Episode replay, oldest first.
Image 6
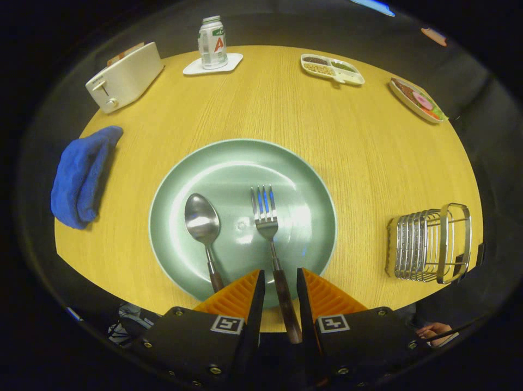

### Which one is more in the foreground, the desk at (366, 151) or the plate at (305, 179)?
The plate is closest.

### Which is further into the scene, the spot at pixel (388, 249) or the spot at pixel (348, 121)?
The spot at pixel (348, 121) is the farther one.

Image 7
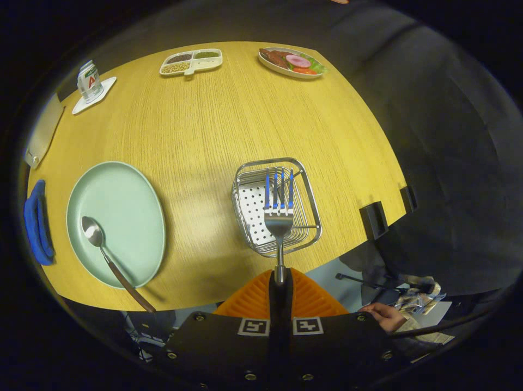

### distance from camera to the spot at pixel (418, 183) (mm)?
I'd estimate 453mm.

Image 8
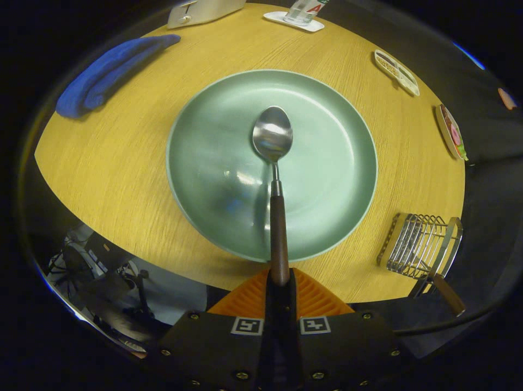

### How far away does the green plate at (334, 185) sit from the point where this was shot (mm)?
Close to 173mm.

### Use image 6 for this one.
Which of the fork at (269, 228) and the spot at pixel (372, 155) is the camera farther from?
The spot at pixel (372, 155) lies farther out.

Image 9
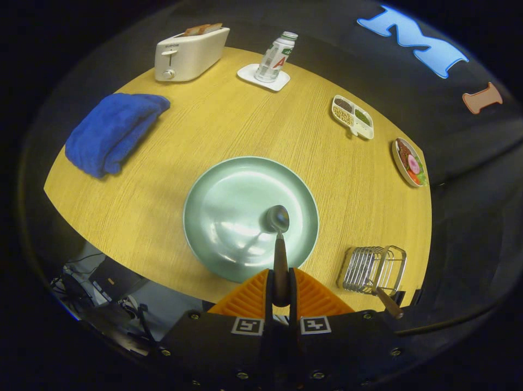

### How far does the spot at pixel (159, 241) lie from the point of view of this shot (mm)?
219mm from the camera.

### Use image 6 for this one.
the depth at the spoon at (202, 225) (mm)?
About 175mm.

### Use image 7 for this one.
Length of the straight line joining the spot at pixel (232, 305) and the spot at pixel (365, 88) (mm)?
Best guess: 804mm.

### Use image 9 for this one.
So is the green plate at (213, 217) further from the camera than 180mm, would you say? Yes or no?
Yes.

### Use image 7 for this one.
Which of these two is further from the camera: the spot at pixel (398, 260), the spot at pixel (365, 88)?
The spot at pixel (398, 260) is the farther one.

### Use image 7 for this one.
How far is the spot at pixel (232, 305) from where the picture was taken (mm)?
About 85mm.

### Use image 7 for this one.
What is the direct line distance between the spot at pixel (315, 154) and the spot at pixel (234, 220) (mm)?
Around 209mm.

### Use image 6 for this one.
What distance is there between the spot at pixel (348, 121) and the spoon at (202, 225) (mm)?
293mm

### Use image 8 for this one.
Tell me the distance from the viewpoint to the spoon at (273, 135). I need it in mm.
Approximately 156mm.

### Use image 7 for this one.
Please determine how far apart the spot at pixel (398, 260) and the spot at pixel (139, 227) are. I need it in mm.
About 1088mm apart.

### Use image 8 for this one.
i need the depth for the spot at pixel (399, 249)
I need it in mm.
Somewhere near 172mm.

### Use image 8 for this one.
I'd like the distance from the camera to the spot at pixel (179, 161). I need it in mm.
It's 132mm away.

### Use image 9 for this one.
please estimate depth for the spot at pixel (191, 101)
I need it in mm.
307mm.

